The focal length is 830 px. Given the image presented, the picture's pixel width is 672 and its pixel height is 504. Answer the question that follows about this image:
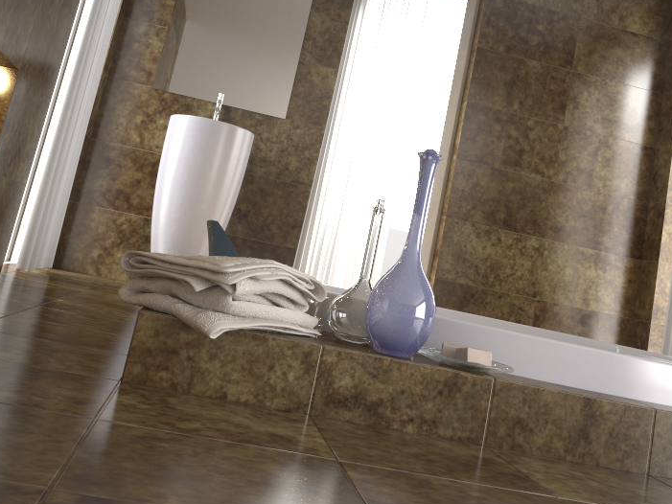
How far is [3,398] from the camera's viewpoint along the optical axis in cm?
120

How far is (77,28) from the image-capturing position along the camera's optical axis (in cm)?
439

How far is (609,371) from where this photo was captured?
1786mm

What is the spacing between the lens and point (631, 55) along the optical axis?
509 centimetres

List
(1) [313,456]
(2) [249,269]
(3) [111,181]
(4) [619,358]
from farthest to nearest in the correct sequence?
(3) [111,181], (4) [619,358], (2) [249,269], (1) [313,456]

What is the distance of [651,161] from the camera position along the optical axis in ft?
16.8

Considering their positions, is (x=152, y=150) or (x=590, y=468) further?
(x=152, y=150)

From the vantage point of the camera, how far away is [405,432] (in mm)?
1579

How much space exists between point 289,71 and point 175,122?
2.62 feet

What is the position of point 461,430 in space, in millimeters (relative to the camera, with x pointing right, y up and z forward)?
(234, -324, 1606)

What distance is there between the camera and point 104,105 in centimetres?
461

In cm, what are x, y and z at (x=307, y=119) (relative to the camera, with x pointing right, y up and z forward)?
(-17, 77, 478)

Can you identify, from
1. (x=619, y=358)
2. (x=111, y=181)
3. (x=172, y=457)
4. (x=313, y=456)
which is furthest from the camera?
(x=111, y=181)

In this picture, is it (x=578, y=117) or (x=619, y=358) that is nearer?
(x=619, y=358)

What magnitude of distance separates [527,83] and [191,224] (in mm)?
2225

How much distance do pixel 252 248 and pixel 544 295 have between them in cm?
175

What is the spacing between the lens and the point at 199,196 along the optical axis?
4271 millimetres

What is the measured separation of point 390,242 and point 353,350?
5935 millimetres

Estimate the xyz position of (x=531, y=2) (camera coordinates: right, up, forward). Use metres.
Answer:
(1.23, 1.56, 4.99)

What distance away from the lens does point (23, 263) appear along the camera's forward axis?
3516mm

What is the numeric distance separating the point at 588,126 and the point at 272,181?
1.99 m

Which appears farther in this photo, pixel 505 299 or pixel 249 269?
pixel 505 299

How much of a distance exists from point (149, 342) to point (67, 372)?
14 cm
